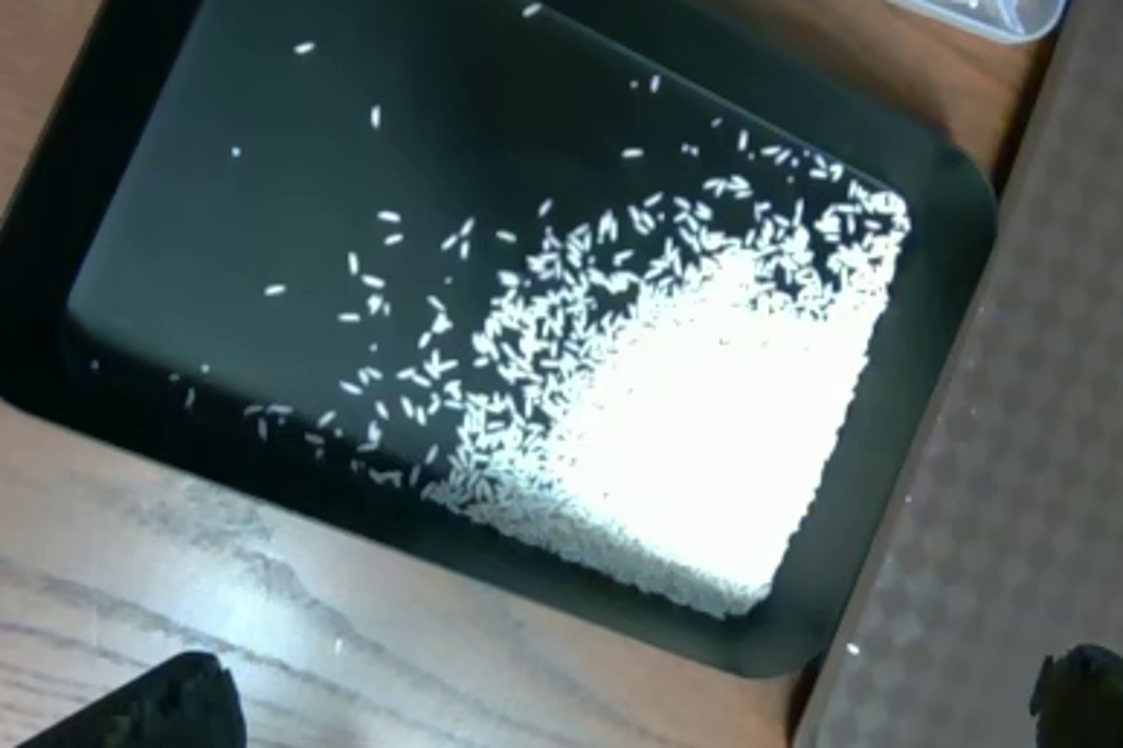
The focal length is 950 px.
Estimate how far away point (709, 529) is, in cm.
33.9
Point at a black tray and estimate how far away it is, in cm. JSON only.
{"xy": [82, 369], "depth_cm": 29.2}
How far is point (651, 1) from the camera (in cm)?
31.4
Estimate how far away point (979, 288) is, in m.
0.353
